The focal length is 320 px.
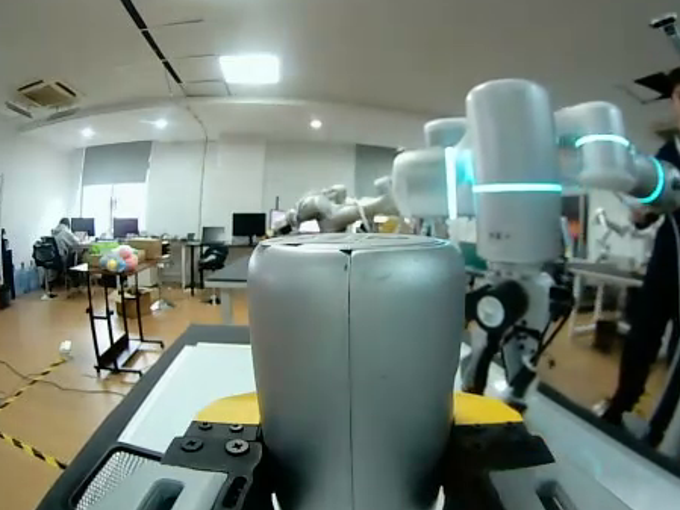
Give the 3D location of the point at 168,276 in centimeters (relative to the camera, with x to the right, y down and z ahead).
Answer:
(-270.2, 32.7, 454.4)

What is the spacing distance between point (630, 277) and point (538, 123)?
3.118 metres

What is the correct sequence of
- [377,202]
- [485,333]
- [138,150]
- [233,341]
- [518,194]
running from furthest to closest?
[138,150] > [377,202] > [233,341] > [485,333] > [518,194]

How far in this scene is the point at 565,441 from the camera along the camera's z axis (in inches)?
10.67

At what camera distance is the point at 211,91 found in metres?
3.276

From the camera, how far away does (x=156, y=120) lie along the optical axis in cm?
370.2

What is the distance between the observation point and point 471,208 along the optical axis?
0.401m

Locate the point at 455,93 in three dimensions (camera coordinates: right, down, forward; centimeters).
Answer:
(129.3, -187.7, 318.5)

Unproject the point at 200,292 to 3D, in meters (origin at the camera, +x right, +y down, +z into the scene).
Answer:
(-2.075, 0.555, 4.434)

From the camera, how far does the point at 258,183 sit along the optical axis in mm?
4682

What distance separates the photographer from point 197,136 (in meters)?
4.546

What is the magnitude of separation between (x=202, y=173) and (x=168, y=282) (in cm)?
177.4

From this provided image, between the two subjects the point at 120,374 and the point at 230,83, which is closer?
the point at 120,374

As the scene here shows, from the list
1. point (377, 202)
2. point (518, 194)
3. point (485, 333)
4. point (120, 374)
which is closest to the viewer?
point (518, 194)

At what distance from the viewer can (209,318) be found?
3.306 meters

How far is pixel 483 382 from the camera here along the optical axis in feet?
1.087

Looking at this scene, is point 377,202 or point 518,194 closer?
point 518,194

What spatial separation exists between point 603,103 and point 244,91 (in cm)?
377.6

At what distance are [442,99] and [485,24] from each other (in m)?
1.576

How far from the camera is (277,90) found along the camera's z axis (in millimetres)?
3375

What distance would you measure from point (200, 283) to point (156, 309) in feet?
3.731

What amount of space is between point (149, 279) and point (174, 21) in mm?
3708

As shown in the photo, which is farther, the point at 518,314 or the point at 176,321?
the point at 176,321
